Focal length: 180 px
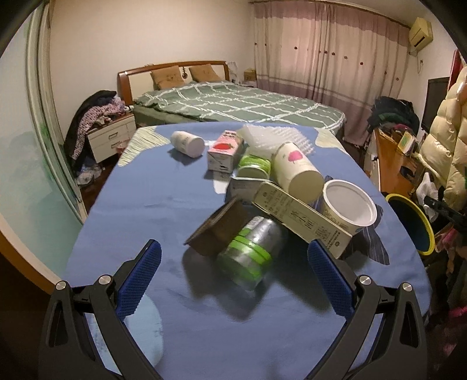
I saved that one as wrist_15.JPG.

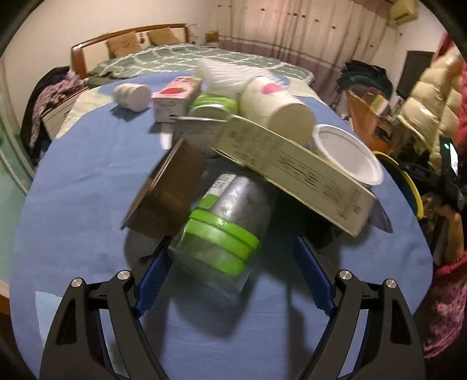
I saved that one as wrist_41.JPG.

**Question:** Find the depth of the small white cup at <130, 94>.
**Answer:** 22.3 centimetres.

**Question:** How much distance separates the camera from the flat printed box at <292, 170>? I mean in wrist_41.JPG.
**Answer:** 11.0 centimetres.

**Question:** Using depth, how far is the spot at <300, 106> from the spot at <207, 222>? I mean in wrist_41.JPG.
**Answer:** 12.6 centimetres.

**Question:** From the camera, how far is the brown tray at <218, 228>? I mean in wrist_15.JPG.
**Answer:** 17.0 centimetres.

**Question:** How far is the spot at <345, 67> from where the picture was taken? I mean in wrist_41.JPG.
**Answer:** 177.3 centimetres.

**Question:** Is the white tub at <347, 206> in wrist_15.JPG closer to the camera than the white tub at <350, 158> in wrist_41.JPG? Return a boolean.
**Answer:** False

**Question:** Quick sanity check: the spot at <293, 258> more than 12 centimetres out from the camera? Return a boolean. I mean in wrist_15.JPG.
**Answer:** True

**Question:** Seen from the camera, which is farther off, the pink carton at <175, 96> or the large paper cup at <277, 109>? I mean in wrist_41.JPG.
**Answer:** The pink carton.

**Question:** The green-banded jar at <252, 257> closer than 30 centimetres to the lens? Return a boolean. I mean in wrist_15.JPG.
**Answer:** True

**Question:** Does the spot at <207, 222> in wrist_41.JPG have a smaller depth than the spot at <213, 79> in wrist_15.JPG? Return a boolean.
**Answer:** True

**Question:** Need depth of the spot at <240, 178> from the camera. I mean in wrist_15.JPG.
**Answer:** 22.8 centimetres.

